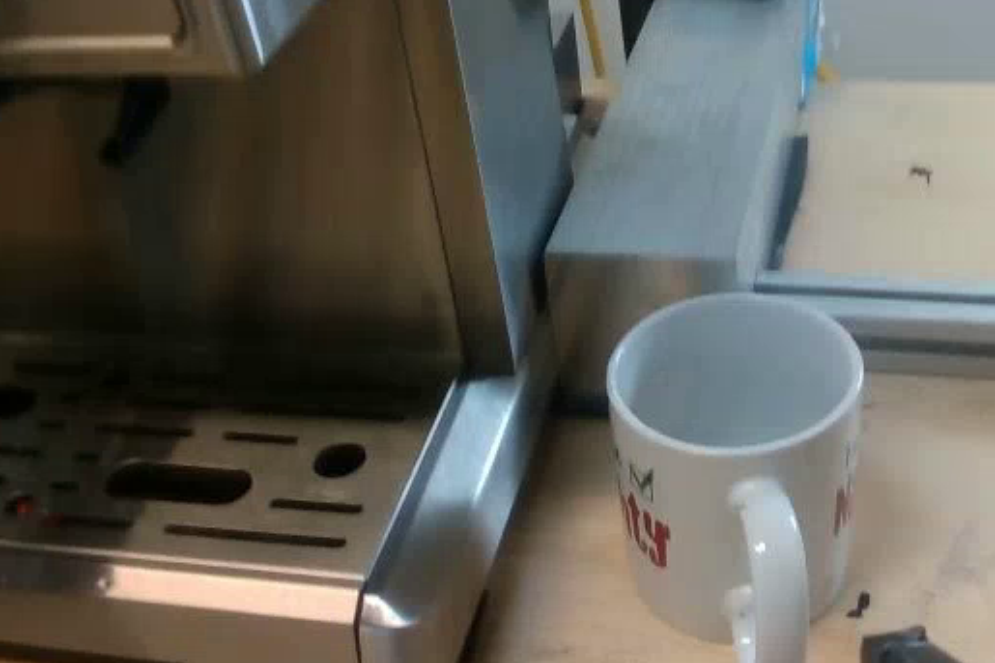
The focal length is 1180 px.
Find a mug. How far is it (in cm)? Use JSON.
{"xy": [731, 459], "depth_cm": 34.8}
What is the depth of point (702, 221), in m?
0.465
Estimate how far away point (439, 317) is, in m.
0.443
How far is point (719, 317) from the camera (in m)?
0.405
